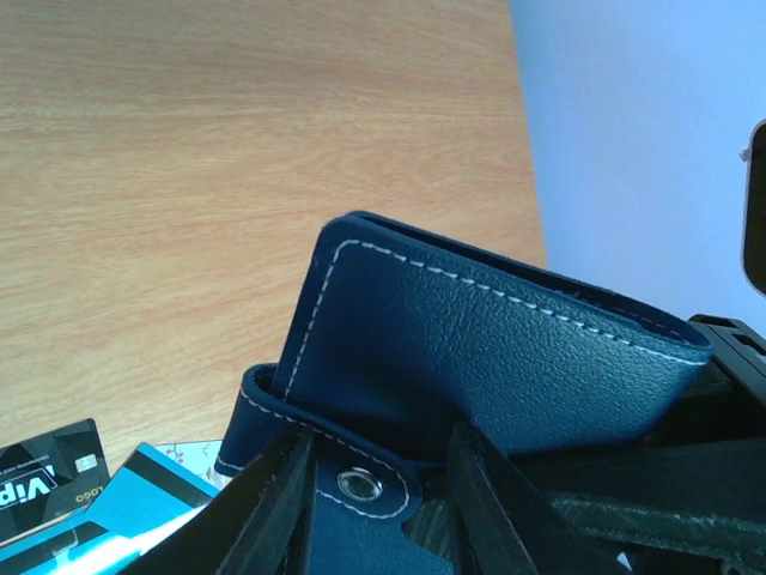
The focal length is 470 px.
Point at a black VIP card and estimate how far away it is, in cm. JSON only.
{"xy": [54, 472], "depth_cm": 28.9}
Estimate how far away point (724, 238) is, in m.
0.517
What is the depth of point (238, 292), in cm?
36.6
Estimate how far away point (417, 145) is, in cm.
48.8
